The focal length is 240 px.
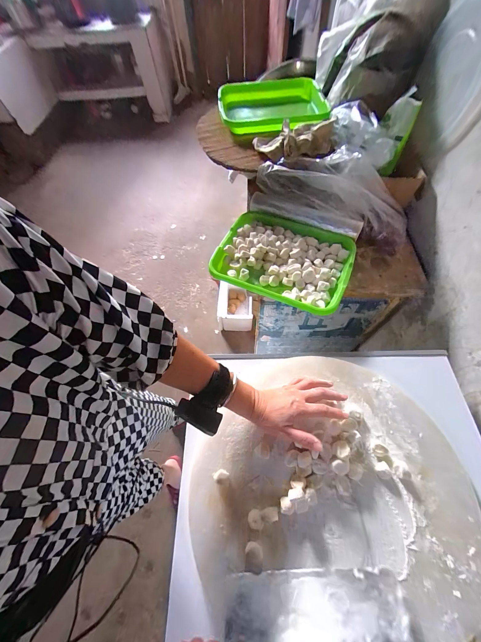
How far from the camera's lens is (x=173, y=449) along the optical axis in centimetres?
116.5

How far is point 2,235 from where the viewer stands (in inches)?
6.80

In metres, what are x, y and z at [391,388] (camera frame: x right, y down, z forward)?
(0.284, 0.128, 0.449)

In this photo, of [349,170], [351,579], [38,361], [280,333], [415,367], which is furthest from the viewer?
[280,333]

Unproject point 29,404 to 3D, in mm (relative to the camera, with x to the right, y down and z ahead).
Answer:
(-179, 71, 203)

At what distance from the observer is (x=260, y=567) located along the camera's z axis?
336 millimetres

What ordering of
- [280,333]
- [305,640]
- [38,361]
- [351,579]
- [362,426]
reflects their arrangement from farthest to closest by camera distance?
[280,333]
[362,426]
[351,579]
[305,640]
[38,361]

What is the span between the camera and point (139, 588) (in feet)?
3.122

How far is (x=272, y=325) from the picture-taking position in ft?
2.653

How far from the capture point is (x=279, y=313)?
2.401ft

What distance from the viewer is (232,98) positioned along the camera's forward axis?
2.550 feet

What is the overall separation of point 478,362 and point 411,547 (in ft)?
1.201

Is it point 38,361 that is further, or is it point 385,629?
point 385,629

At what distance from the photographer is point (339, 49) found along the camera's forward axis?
1.950 ft

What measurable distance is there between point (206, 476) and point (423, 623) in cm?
33.9

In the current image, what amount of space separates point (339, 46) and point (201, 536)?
3.500ft

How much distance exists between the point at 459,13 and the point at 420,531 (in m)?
0.962

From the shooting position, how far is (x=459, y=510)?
36.2 cm

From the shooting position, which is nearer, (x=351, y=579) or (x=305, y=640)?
(x=305, y=640)

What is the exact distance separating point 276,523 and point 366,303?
0.573 metres

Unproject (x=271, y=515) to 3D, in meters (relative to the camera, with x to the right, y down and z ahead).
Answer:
(0.047, 0.295, 0.362)

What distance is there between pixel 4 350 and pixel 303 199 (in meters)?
0.657
